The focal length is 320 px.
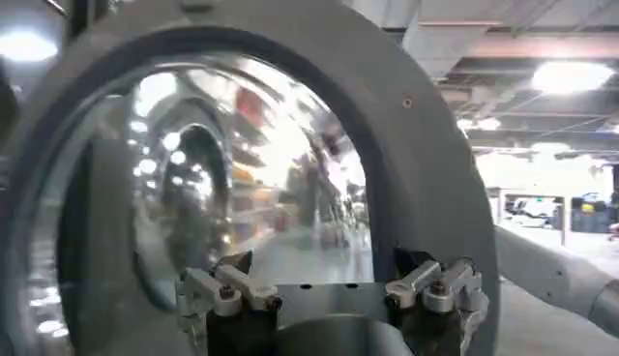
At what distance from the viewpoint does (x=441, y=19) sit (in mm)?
4676

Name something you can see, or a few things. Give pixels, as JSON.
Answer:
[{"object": "door", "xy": [426, 194]}]

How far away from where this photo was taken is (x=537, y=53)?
18.153ft

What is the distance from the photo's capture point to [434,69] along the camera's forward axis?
6.135m

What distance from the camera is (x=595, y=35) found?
5333mm

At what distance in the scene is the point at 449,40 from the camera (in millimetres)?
5126
